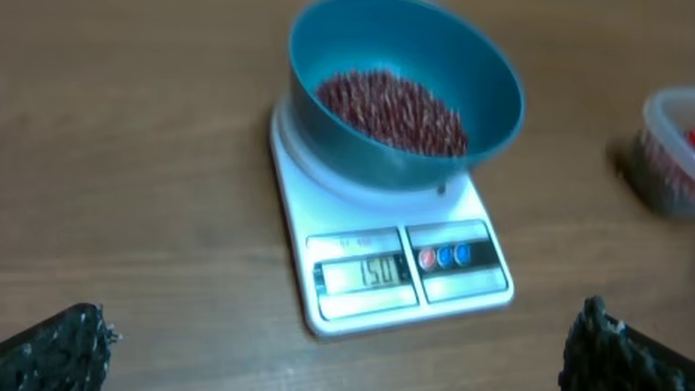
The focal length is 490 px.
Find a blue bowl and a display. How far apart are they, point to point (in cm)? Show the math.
Blue bowl: at (364, 30), depth ~ 38.9 cm
Display: at (351, 276), depth ~ 31.4 cm
Difference across the image ~ 18.0 cm
Depth difference = 38.9 - 31.4 = 7.5 cm
Total distance = sqrt(difference across the image**2 + depth difference**2) = sqrt(18.0**2 + 7.5**2) = 19.5 cm
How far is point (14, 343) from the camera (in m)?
0.07
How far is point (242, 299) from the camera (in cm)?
30.3
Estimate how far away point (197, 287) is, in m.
0.30
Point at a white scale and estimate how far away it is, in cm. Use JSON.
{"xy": [397, 249], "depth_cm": 33.3}
